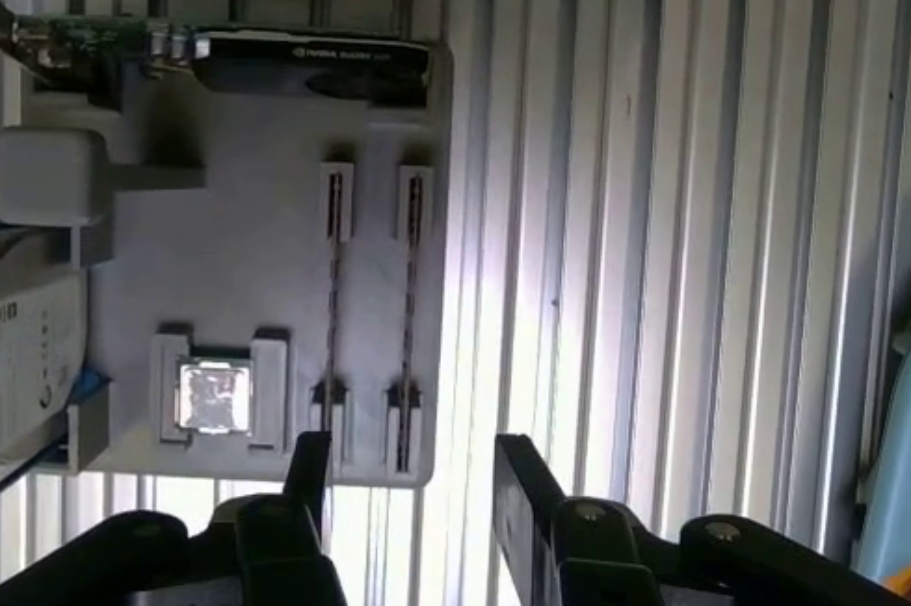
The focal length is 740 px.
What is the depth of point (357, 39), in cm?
27.3
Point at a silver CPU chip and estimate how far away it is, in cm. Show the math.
Pixel: (216, 398)
Edges: (175, 394), (252, 397)
Size in the image = √((252 − 175)² + (397 − 394)²) = 77 px
Physical size ≈ 3.6 cm
Distance from the camera = focal length × physical size ÷ size in the image = 740 × 3.6 ÷ 77 = 34.6 cm
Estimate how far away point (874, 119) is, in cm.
35.0
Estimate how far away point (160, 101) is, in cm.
34.6
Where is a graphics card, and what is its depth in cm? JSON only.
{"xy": [298, 62], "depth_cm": 27.4}
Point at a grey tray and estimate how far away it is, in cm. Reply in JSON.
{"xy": [251, 220], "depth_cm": 35.0}
